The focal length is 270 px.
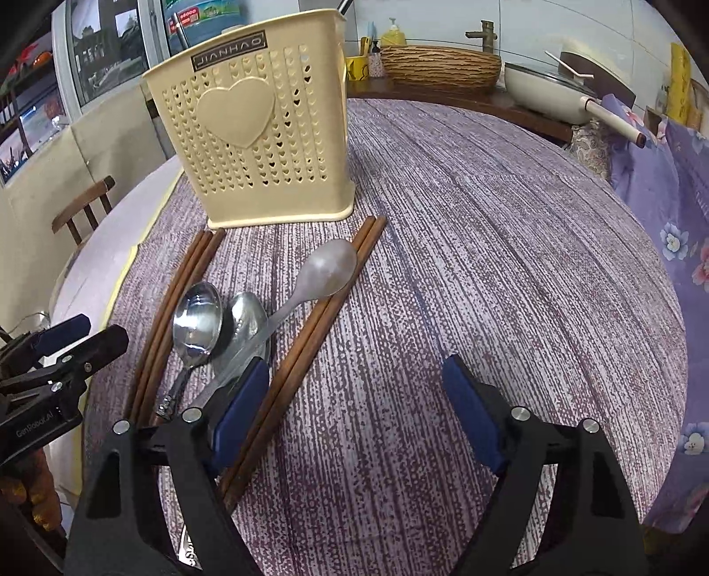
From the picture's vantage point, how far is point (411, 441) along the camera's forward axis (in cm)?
10.3

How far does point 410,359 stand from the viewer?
130mm

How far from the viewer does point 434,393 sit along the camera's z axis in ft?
0.384

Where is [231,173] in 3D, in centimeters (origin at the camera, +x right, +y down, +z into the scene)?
(-9.3, -8.5, 17.8)

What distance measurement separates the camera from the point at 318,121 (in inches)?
5.77

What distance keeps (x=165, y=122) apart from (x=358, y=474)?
0.811 feet

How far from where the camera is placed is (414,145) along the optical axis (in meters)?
0.300

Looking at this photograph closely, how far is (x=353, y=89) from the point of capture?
0.658 metres

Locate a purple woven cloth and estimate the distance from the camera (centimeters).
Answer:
(487, 266), 16.6 centimeters

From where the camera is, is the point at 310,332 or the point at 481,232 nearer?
the point at 310,332

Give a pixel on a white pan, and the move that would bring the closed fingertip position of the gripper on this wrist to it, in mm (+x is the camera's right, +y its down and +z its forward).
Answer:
(545, 95), offset (460, -499, 283)

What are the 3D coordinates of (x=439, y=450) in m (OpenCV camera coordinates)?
(0.037, 0.071, 0.099)

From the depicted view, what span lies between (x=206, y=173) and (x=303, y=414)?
184 mm

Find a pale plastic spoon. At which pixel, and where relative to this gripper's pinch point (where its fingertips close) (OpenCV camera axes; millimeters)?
(330, 268), offset (-14, -46, 16)

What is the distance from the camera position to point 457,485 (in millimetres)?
87

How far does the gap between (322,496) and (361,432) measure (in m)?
0.035

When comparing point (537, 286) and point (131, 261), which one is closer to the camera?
point (537, 286)

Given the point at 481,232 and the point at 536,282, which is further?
the point at 481,232

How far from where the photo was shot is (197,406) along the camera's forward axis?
0.115 meters

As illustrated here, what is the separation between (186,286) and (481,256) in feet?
0.686
